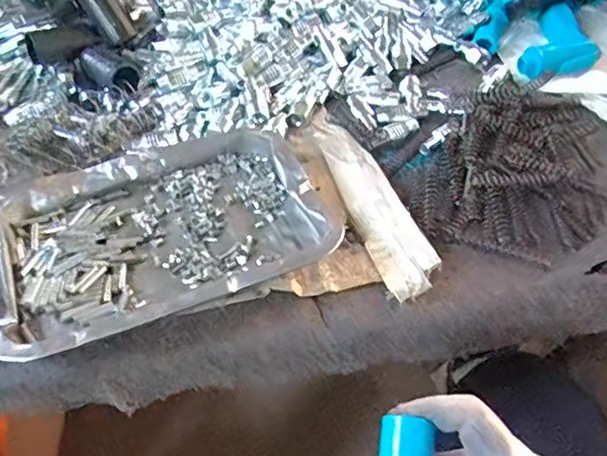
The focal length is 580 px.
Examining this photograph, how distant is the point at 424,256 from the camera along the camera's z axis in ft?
1.44

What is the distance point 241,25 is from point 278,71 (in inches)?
3.43

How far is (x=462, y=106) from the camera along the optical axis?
0.57 meters

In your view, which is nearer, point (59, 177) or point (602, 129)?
point (59, 177)

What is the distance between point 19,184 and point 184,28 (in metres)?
0.27

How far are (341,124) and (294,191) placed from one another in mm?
134

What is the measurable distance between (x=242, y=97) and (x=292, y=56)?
0.276 feet

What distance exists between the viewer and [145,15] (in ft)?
2.30

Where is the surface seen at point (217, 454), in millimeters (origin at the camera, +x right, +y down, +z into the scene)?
(-148, 393, 998)

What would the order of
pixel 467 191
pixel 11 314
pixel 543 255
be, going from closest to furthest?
pixel 11 314, pixel 543 255, pixel 467 191

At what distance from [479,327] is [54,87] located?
0.49m

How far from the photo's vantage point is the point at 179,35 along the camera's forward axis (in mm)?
649

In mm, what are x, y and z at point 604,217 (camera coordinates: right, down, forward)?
(243, -9, 468)

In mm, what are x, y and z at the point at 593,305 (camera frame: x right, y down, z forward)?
(215, 57, 429)

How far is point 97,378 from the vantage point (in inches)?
15.75

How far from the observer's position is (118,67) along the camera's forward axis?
1.913 feet

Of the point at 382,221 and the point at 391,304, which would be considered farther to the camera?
the point at 382,221

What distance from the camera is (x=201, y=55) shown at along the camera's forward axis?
0.62 metres

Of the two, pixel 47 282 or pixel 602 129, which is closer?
pixel 47 282

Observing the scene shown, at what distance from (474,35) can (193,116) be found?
36.6 centimetres

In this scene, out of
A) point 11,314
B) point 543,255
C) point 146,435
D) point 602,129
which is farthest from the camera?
point 146,435

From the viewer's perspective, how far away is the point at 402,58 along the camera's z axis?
66.7 centimetres

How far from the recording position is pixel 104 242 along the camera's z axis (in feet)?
1.52
